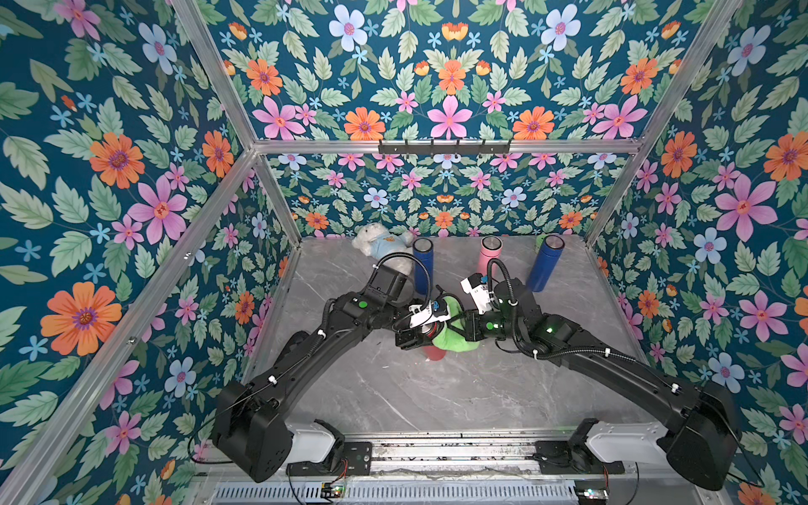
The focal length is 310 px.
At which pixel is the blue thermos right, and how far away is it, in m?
(545, 262), 0.965 m
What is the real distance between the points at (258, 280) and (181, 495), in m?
0.577
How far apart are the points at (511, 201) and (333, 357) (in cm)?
87.4
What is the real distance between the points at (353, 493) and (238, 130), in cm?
101.0
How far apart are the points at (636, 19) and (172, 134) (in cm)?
109.2
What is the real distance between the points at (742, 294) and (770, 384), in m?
0.186
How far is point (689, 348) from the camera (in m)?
0.817
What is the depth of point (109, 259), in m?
0.552
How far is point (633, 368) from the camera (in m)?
0.476
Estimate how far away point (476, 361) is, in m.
0.914
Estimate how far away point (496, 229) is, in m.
1.240
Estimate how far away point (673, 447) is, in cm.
43.3
